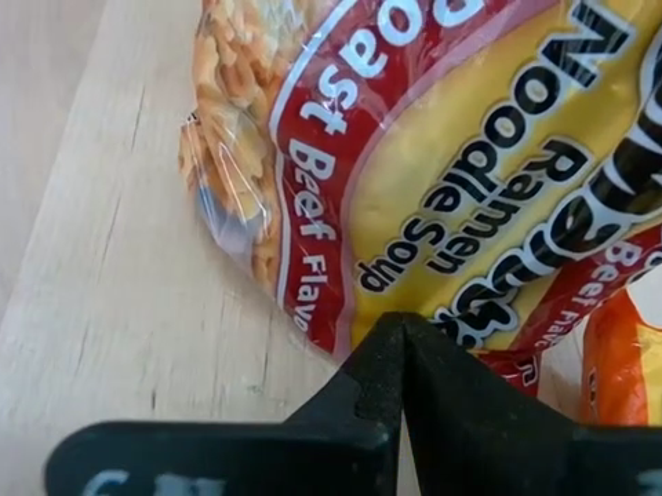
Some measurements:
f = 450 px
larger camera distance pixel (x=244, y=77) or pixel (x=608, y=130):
Pixel (x=244, y=77)
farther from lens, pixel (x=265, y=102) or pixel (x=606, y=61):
Pixel (x=265, y=102)
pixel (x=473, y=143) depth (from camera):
0.077 metres
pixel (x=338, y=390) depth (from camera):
0.067 metres
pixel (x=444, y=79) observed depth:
0.074 metres
